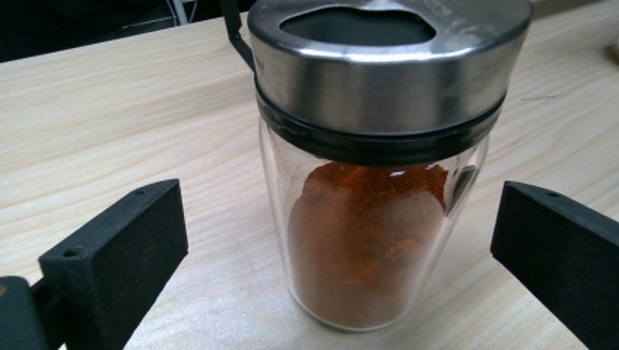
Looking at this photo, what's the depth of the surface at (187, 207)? About 179 mm.
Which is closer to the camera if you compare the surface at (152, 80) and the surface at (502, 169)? The surface at (502, 169), it seems.
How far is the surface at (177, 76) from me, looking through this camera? Roughly 302 mm.
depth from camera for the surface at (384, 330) Looks like 130 mm.
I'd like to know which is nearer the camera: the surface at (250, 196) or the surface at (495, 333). It's the surface at (495, 333).
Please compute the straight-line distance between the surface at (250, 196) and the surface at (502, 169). I'd say 157 mm.
